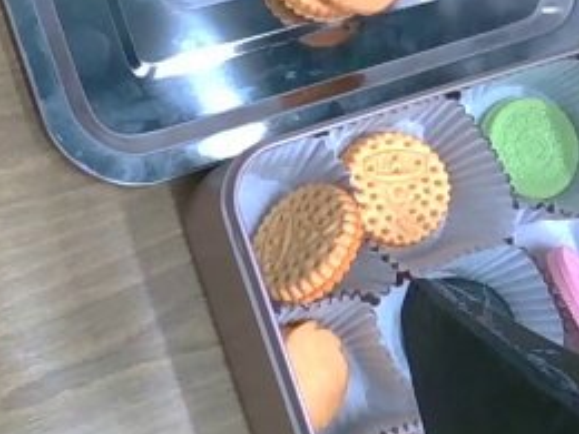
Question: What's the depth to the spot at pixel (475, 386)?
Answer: roughly 12.2 centimeters

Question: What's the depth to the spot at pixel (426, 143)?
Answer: roughly 37.6 centimeters

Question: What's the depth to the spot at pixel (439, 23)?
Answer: roughly 40.0 centimeters

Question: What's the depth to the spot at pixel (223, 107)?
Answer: roughly 35.7 centimeters

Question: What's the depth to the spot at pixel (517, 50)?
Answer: roughly 40.4 centimeters

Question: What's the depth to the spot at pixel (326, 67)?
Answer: roughly 37.7 centimeters

